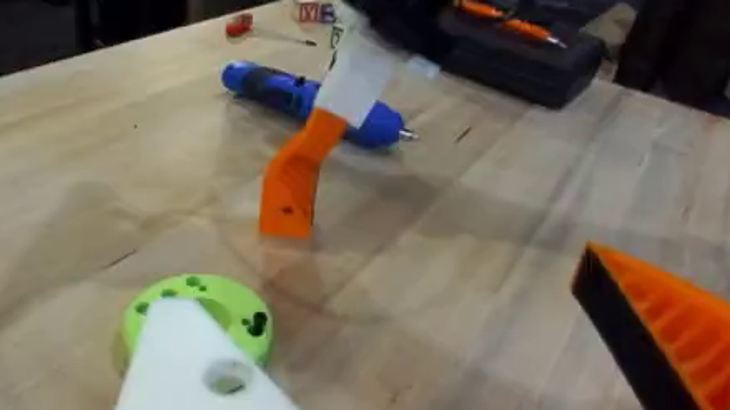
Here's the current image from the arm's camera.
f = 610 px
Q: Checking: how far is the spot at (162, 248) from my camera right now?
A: 0.433 m
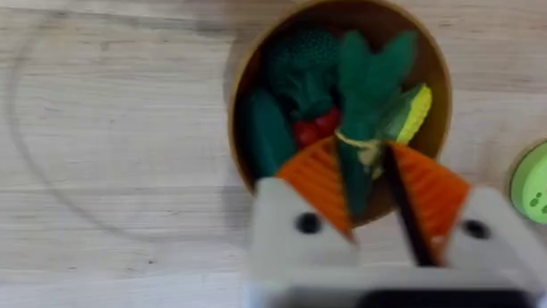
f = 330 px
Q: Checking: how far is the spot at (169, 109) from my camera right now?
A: 0.276 m
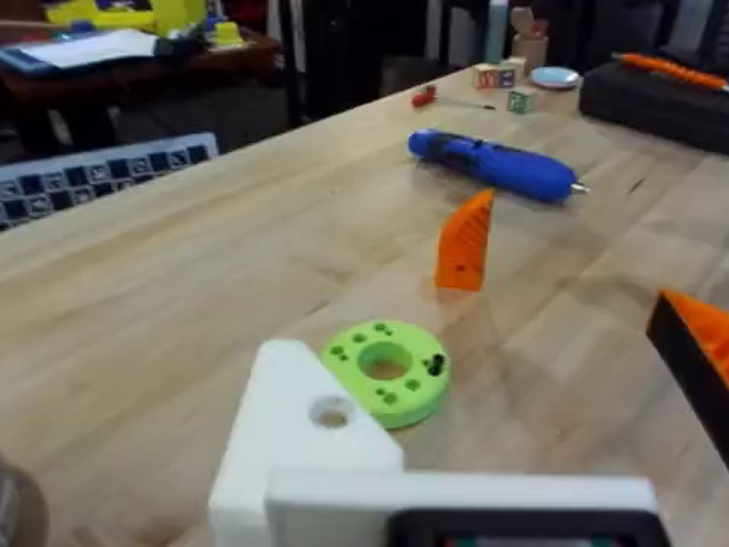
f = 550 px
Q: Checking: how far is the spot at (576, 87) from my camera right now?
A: 0.916 m
